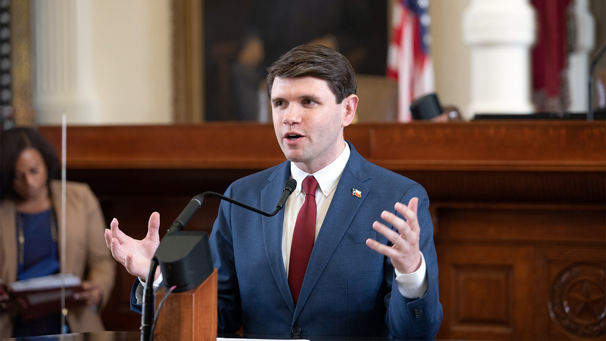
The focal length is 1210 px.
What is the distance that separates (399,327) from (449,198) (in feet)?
8.58

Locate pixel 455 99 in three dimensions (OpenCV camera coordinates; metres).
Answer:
(1.46, -0.68, 11.59)

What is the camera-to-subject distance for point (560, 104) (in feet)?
33.5

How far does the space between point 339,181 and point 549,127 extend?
1901 mm

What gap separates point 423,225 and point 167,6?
10.5 metres

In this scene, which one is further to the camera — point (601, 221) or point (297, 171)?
point (601, 221)

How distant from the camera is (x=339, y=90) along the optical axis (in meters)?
3.19

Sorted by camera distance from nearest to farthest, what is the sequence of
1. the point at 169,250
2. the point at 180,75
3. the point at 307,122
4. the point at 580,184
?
the point at 169,250 → the point at 307,122 → the point at 580,184 → the point at 180,75

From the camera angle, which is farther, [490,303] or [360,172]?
[490,303]

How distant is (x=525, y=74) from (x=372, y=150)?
474cm

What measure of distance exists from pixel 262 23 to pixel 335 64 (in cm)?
982

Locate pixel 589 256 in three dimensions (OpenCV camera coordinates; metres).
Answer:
(1.23, 0.37, 5.19)

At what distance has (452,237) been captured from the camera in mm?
5445

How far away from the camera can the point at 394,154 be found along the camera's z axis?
5316mm

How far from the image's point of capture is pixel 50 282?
518cm

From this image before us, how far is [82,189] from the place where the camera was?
557 centimetres

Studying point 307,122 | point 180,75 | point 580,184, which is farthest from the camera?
point 180,75

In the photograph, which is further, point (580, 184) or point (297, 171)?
point (580, 184)

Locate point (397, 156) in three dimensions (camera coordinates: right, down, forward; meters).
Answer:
(0.41, -0.06, 5.30)

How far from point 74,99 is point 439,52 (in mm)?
3670

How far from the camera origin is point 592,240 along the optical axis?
5.20 meters

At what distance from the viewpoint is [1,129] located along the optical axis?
5.11 m

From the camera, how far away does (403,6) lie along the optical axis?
1115 centimetres
